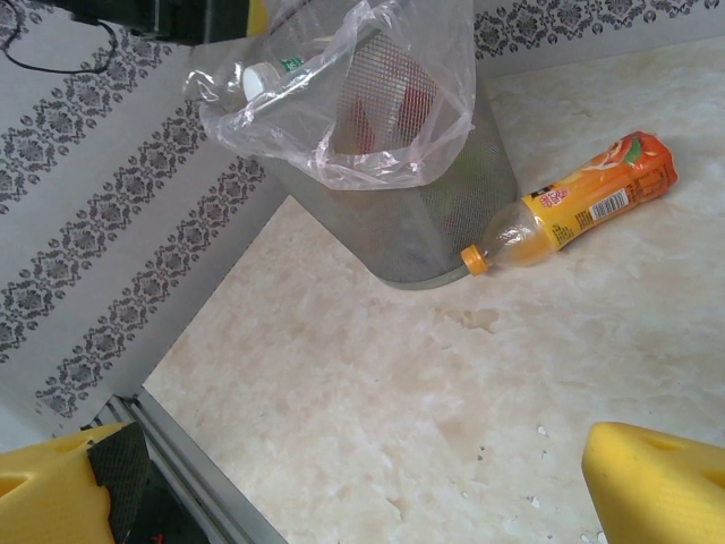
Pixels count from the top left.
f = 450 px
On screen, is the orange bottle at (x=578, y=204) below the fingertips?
No.
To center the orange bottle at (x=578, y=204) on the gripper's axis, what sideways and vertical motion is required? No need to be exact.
The gripper should go 20 centimetres right and 5 centimetres down.
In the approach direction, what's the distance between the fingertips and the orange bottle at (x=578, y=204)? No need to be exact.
I'd say 33 centimetres.
